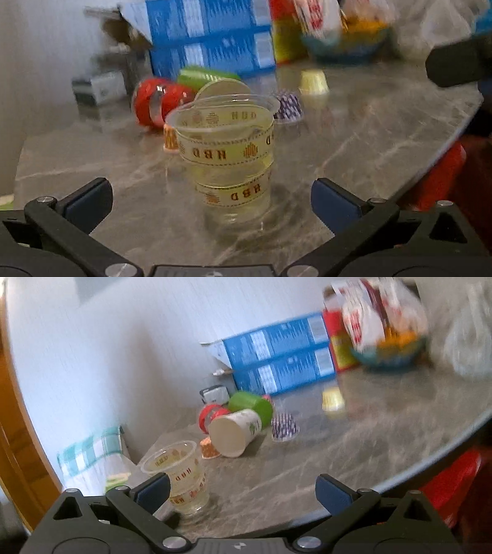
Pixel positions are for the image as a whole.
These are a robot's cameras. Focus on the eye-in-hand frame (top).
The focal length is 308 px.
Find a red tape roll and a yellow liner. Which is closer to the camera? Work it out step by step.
Red tape roll: at (158, 102), depth ≈ 39.7 cm
Yellow liner: at (313, 82), depth ≈ 47.2 cm
Compare the depths: 39.7 < 47.2
Answer: red tape roll
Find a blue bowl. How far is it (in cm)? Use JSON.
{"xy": [347, 46], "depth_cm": 62.4}
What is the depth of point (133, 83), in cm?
75.5
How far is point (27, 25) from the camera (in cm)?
68.2
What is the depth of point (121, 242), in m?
0.191
